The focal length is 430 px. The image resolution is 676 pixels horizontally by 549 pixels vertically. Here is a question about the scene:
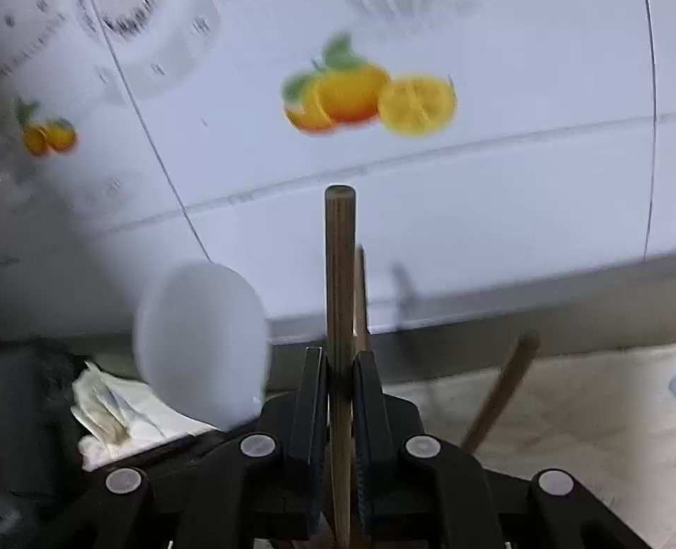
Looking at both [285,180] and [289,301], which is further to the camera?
[289,301]

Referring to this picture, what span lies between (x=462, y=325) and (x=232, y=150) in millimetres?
198

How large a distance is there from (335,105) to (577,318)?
0.225 m

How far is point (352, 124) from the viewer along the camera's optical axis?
244 millimetres

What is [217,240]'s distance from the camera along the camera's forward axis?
311mm

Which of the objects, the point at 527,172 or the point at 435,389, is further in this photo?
the point at 435,389

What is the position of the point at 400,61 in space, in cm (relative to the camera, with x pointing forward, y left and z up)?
(21.6, -3.5, 11.8)

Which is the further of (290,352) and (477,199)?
(290,352)

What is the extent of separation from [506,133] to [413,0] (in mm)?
96

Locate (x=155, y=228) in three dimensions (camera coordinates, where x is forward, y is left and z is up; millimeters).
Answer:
(312, 141, 34)

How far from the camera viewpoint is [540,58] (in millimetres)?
201

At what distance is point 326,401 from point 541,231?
22.8 cm

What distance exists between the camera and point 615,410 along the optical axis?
0.913ft

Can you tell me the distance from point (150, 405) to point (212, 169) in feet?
0.882

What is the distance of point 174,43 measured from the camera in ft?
0.726

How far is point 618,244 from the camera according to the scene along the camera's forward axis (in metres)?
0.267

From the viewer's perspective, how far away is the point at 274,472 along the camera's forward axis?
3.08 inches

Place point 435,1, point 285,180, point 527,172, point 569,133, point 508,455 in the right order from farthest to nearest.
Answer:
point 508,455
point 285,180
point 527,172
point 569,133
point 435,1

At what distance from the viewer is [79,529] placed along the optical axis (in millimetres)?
54

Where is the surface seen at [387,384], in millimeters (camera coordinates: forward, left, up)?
(339, -40, -89)

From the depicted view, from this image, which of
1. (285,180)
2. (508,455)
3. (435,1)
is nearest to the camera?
(435,1)

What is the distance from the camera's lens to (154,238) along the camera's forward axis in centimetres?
31.9

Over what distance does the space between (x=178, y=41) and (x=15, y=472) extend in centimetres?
24.8
